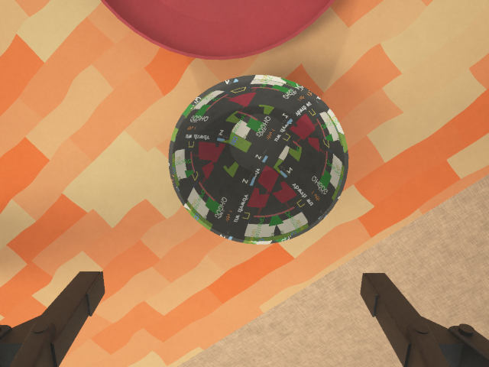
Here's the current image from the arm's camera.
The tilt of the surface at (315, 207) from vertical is 20 degrees.
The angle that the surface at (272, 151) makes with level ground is 0 degrees.
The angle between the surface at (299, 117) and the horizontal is 52 degrees.
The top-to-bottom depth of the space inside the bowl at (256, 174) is 0.060 m.
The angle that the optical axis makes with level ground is 66 degrees.
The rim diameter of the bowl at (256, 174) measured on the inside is 0.127 m.
